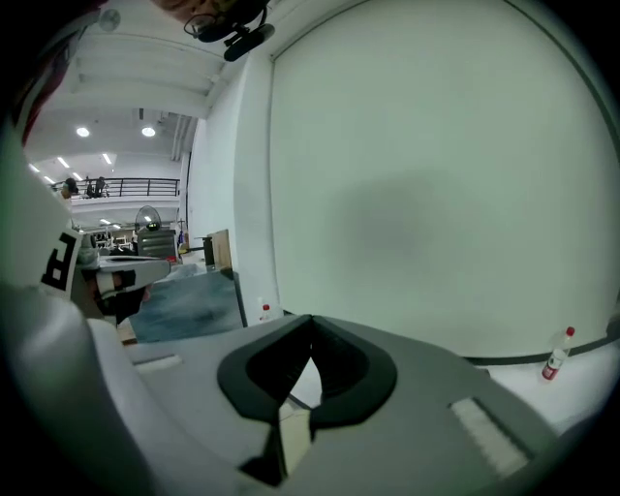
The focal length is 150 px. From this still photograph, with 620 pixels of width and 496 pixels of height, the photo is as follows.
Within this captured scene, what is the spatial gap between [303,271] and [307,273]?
0.084 ft

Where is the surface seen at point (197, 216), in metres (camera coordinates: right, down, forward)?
(-1.413, -0.317, 1.521)

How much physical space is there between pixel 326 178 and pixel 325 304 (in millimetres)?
542

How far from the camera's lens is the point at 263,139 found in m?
0.766

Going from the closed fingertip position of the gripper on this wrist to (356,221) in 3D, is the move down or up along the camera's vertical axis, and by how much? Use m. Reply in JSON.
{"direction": "up", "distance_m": 0.126}

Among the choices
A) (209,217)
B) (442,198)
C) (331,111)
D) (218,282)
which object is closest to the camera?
(442,198)

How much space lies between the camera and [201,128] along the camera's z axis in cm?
160.3

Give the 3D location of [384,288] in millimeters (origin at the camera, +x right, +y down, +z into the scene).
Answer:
(251, 159, 459)

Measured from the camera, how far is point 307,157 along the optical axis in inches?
23.65

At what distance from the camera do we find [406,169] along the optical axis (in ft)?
1.200

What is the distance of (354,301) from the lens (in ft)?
1.758

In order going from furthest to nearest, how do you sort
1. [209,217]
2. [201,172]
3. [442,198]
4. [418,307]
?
[201,172] > [209,217] > [418,307] > [442,198]

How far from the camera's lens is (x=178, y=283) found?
46.5 centimetres

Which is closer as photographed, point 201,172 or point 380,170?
point 380,170

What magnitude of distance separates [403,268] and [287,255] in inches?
21.23

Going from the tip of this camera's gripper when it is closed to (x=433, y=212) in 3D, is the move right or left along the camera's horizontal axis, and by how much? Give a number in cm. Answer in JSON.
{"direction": "right", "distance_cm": 35.4}

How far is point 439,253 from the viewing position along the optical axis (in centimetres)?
34.1

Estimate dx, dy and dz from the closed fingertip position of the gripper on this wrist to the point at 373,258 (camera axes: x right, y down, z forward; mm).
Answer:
(220, 2, 369)

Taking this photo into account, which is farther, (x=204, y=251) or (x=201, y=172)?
(x=201, y=172)

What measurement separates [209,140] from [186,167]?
17.664 feet

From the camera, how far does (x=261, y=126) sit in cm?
74.3

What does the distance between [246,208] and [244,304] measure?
50.6cm

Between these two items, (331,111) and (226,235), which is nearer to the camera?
(331,111)

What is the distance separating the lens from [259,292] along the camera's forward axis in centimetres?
75.8

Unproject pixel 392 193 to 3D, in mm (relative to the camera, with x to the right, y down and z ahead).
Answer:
(253, -152, 405)

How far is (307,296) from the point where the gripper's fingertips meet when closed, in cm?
62.5

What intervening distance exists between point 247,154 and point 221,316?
0.856m
